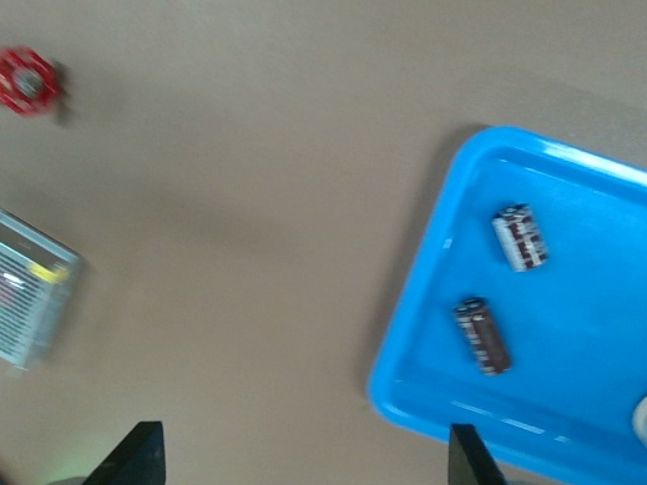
Estimate the distance that separates point (360, 349) and point (117, 256).
Options: 24.1 cm | 11.0 cm

24.1 cm

Could you estimate how far point (292, 390) is from the camera?
Options: 100.3 cm | 45.7 cm

45.7 cm

Please report the distance between the lens and point (360, 349).
Options: 19.9 cm | 43.6 cm

43.6 cm

camera to point (23, 281) distance pls
Options: 26.2 cm | 9.7 cm | 16.0 cm | 43.1 cm

43.1 cm

Next: depth of point (36, 464) minus depth of point (303, 372).
Options: 3.1 cm | 7.9 cm | 4.9 cm

7.9 cm

